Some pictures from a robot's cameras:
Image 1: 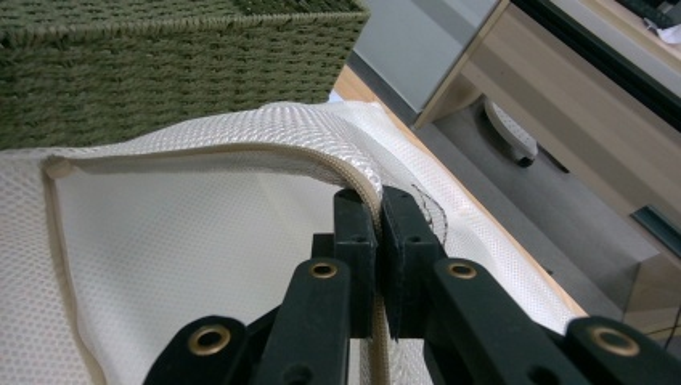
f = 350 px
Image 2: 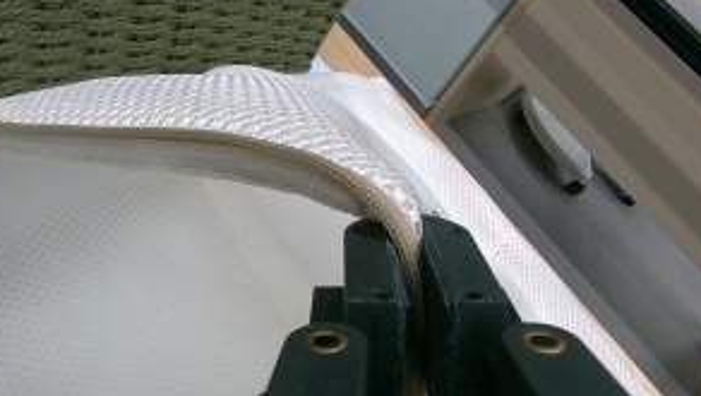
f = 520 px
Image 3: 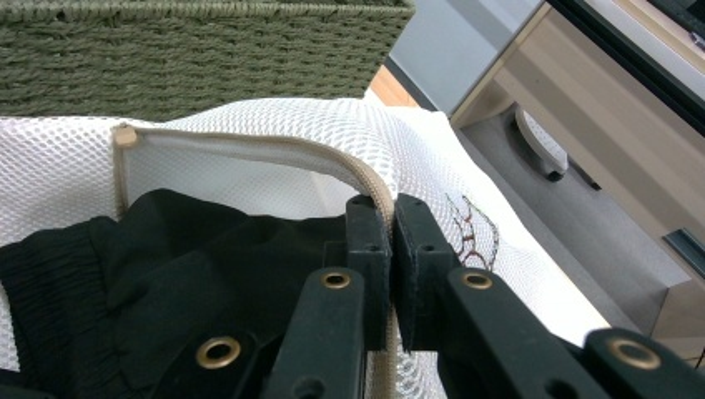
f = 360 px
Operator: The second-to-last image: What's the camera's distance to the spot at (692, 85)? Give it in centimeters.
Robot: Roughly 115.3 cm.
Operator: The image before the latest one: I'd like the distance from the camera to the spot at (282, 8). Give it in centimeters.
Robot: Roughly 35.0 cm.
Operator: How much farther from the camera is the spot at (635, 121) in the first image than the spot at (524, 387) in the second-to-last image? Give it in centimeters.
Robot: 99.6 cm.
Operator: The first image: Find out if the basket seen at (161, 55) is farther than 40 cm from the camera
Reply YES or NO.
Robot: NO.
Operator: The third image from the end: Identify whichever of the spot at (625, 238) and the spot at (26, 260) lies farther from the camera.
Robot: The spot at (625, 238).
